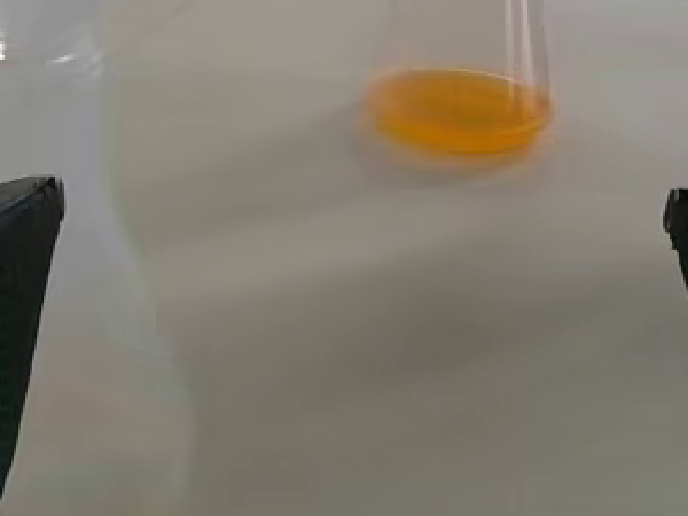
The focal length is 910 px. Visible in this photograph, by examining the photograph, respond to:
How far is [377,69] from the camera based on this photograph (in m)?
0.399

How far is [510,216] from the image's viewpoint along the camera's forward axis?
0.361 meters

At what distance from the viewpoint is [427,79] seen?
376 mm

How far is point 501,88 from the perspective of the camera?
0.376m

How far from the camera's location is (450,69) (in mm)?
371

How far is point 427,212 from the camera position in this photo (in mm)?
360

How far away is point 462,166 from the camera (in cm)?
39.3

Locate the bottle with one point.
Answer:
(63,386)
